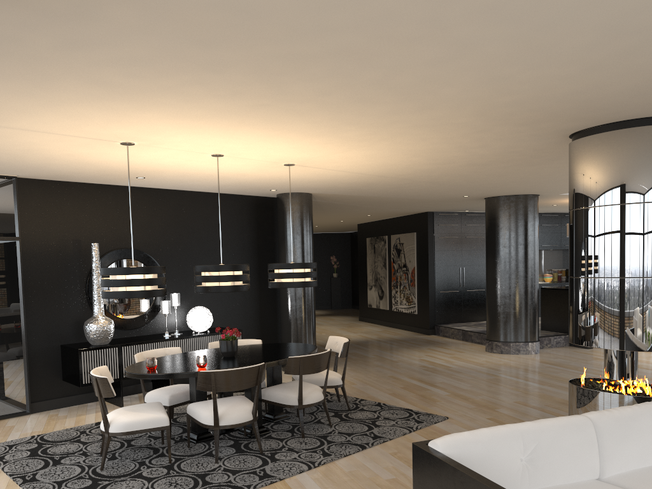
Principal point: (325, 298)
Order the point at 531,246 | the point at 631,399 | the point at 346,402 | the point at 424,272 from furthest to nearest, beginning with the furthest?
1. the point at 424,272
2. the point at 531,246
3. the point at 346,402
4. the point at 631,399

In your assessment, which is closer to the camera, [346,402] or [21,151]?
[21,151]

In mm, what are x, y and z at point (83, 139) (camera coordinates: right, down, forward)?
(-2006, -1310, 4641)

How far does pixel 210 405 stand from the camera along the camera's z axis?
495cm

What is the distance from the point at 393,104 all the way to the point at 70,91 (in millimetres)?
2049

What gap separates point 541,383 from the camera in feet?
24.4

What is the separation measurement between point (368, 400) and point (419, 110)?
3.72 m

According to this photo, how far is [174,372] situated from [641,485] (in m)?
3.49

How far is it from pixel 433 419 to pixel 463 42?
3.97 metres

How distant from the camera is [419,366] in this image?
8870 millimetres

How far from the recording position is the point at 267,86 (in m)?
3.39

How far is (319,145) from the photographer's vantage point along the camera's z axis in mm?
5115

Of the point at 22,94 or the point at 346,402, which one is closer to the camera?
the point at 22,94

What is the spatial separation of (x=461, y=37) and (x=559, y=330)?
9.03m

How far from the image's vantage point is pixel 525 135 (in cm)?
494

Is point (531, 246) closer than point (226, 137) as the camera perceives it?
No

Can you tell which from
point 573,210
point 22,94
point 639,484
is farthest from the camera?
point 573,210

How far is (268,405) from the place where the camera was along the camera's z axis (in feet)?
19.7

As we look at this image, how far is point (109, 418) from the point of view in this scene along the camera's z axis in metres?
4.74

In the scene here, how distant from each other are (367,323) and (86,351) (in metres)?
9.56

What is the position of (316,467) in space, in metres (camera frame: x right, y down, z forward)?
(-0.08, 1.38, 4.60)

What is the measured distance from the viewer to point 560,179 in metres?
7.82

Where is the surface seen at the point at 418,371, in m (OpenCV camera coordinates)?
(1.39, 1.10, 8.46)
